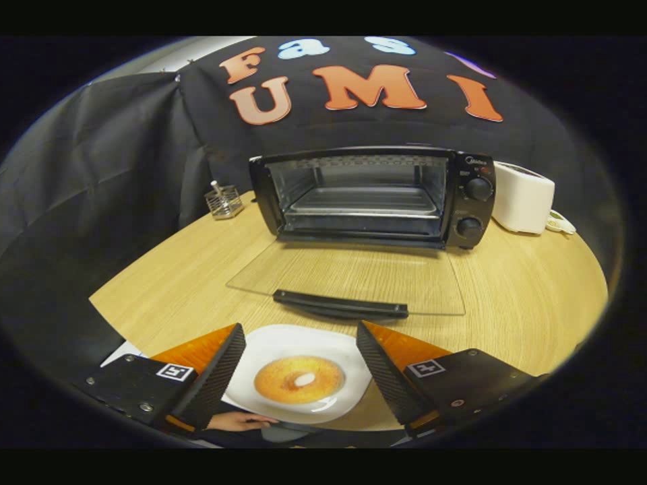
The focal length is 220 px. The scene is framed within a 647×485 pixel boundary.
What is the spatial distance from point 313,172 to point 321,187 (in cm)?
4.6

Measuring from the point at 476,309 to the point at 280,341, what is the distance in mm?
223

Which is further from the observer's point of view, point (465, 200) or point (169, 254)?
point (169, 254)

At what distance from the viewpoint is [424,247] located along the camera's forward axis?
0.959ft

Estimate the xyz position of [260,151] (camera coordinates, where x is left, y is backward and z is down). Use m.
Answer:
(0.268, -0.875, -0.466)

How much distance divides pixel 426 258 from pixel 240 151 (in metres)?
0.949

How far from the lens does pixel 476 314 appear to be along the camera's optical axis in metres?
0.193

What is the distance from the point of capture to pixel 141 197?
681mm

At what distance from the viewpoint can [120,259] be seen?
60.6 cm

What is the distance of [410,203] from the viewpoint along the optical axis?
0.339 meters

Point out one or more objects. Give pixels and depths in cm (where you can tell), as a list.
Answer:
- dark handle (341, 304): 21.3 cm
- round wooden table (179, 283): 32.1 cm
- golden bagel (299, 379)
- small wire holder (224, 201)
- black toaster oven (375, 195): 39.7 cm
- white plate (327, 347): 18.8 cm

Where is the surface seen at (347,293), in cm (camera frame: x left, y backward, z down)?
(-3.0, -26.1, 7.0)

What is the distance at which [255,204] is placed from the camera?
0.661 meters

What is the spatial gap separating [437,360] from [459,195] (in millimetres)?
236

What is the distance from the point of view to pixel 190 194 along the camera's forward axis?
895 mm

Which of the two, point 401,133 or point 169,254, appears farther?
point 401,133

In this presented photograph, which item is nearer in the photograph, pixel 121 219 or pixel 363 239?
pixel 363 239

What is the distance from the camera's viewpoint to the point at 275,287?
0.284 m
